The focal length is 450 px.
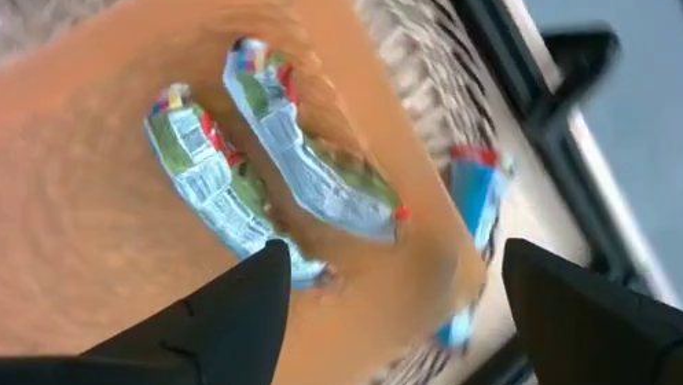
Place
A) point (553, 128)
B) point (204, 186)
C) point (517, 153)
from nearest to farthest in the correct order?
point (204, 186), point (553, 128), point (517, 153)

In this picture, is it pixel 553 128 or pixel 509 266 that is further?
pixel 553 128

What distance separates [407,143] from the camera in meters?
0.265

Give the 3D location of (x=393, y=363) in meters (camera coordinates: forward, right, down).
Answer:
(0.299, 0.035, 0.114)

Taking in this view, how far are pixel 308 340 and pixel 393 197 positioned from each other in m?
0.105

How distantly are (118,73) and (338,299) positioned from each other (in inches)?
6.73

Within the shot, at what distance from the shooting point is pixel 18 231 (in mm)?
224

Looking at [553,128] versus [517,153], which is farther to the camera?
[517,153]

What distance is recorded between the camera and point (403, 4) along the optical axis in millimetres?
246

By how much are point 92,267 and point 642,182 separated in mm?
1658

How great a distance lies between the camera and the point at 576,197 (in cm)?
29.4

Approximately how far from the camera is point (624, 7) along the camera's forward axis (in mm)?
1280

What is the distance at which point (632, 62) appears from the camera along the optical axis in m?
1.330

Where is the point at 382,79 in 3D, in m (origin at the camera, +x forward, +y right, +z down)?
(0.253, 0.024, -0.065)

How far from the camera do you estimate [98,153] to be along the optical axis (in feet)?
0.740

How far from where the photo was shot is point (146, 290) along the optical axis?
0.806ft

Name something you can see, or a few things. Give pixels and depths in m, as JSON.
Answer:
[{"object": "blue bar", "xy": [480, 197], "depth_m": 0.254}]

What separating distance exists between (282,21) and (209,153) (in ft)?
0.261
